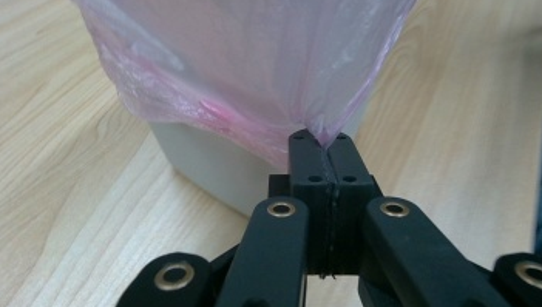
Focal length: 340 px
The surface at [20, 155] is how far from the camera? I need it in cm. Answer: 23.1
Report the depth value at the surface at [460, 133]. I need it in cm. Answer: 23.5
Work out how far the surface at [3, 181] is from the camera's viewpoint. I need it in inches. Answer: 8.6
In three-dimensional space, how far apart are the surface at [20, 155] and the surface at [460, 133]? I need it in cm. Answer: 30.4
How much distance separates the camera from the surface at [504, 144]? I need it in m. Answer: 0.229
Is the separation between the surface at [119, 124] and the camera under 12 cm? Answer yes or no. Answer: no
